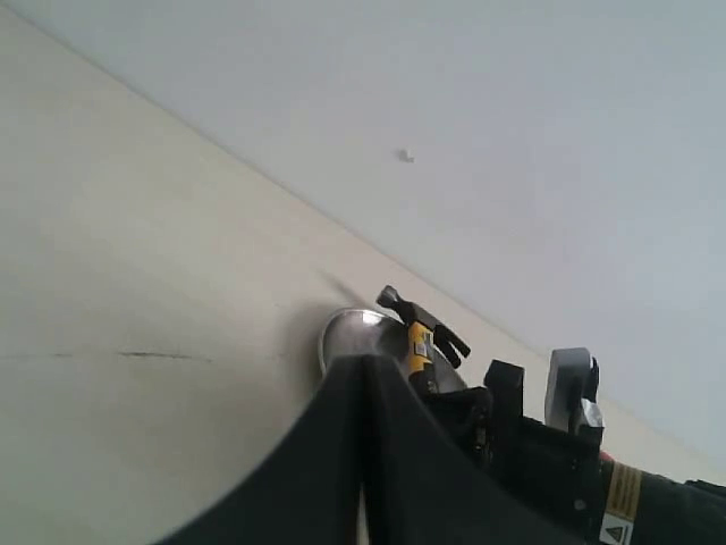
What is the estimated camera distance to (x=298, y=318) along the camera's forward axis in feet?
1.631

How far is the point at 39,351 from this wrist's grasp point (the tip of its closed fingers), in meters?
0.268

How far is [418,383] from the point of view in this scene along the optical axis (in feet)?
1.516

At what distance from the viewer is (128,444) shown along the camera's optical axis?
308 mm

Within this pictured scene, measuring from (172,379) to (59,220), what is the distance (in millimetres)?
147

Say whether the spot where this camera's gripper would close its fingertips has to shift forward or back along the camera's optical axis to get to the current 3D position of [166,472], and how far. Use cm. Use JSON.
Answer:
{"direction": "forward", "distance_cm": 19.0}

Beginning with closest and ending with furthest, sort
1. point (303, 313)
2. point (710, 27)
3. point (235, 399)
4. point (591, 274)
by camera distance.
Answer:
point (235, 399)
point (303, 313)
point (710, 27)
point (591, 274)

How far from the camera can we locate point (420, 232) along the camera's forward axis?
0.713 meters

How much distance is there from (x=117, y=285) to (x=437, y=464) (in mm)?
363

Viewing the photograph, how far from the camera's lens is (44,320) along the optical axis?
13.12 inches

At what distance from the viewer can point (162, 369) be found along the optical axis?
0.361 metres

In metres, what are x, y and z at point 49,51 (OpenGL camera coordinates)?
(-0.317, 0.199, -0.575)

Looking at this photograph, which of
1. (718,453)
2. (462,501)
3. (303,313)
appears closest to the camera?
(462,501)

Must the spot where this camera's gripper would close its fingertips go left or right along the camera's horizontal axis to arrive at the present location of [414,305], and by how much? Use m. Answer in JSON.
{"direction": "right", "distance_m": 0.054}

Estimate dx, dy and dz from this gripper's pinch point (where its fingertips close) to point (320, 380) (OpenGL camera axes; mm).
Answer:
(-34, -76, -332)

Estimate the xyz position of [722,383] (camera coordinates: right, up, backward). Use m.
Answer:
(0.529, -0.199, -0.826)

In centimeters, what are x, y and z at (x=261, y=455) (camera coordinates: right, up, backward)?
(-6.3, -13.3, -35.8)

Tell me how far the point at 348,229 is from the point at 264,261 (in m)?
0.197

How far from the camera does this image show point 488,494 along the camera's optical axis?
0.226 feet

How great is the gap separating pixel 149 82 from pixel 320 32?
19.9 centimetres

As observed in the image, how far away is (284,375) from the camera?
42.9 centimetres

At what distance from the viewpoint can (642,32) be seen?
576mm

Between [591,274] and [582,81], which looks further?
[591,274]

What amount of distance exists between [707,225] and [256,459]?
0.617 meters

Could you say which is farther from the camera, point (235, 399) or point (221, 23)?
point (221, 23)

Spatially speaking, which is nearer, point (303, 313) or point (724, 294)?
point (303, 313)

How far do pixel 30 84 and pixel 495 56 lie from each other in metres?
0.451
